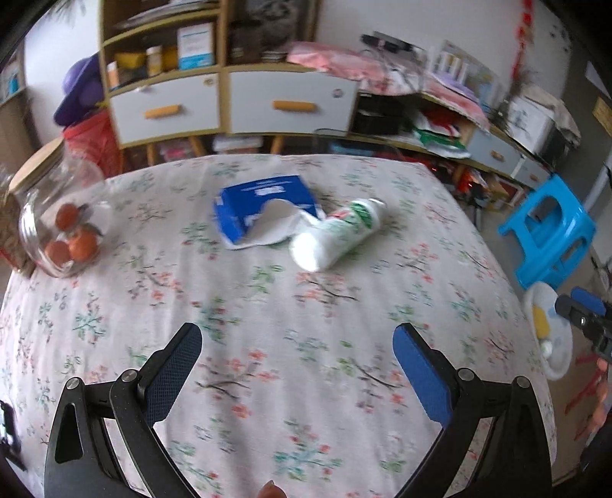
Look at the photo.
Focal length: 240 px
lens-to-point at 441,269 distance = 0.23 m
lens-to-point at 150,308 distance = 0.17 m
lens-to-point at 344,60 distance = 0.51 m
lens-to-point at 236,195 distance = 0.23 m
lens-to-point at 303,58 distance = 0.50 m
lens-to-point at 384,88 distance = 0.55 m
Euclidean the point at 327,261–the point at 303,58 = 0.65 m
